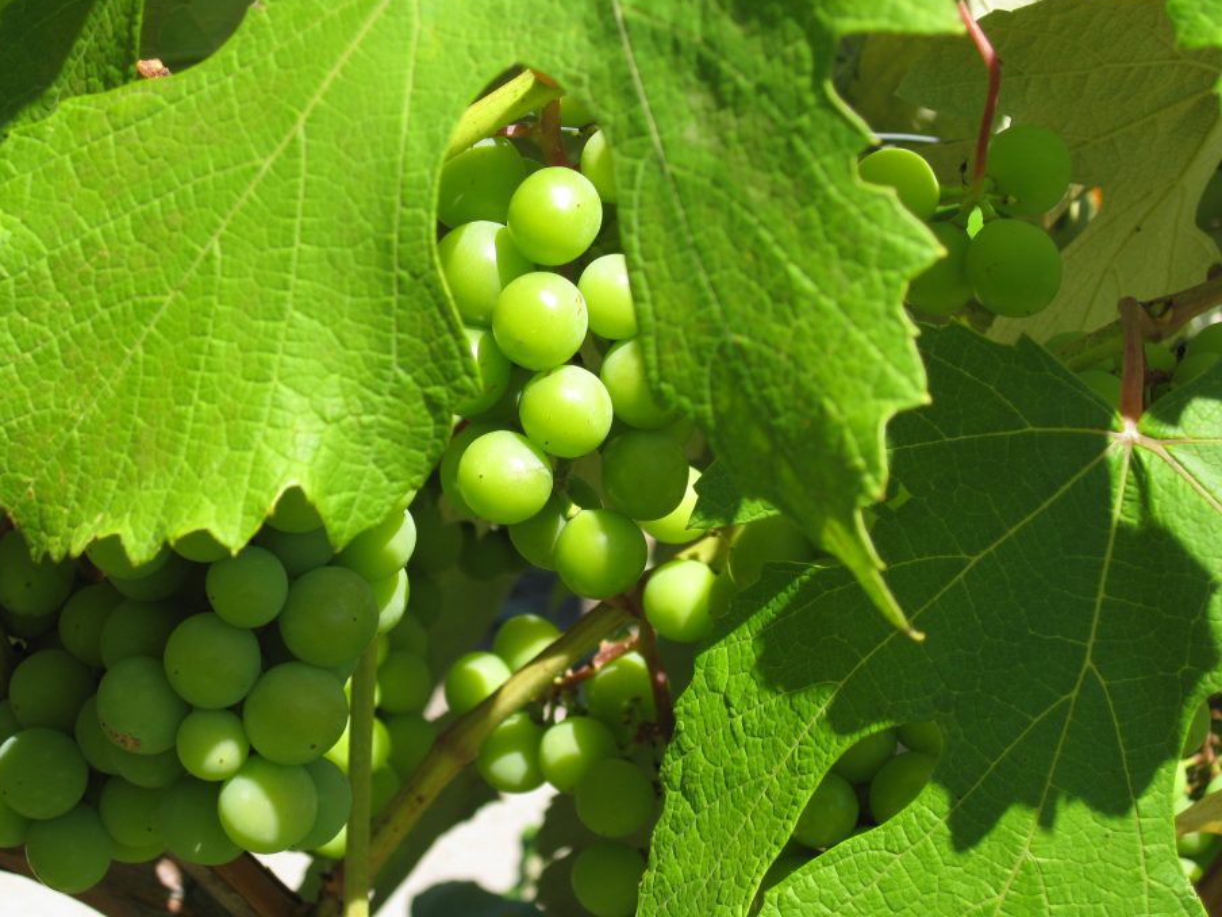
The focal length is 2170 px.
From where the picture was taken, the grape cluster at (x=986, y=223) is about 35 cm away.
Taking depth into account, the surface at (x=179, y=457) and the grape cluster at (x=986, y=223) are 14 cm apart.
The Euclidean distance from the surface at (x=1018, y=725) to the surface at (x=18, y=486) measures 15 cm.
The distance between the lens and the surface at (x=1018, y=725) is 33 cm.
The range from the camera to the surface at (x=18, y=486) is 31 cm.
In camera coordinates, the surface at (x=1159, y=656) has a depth of 33 cm.
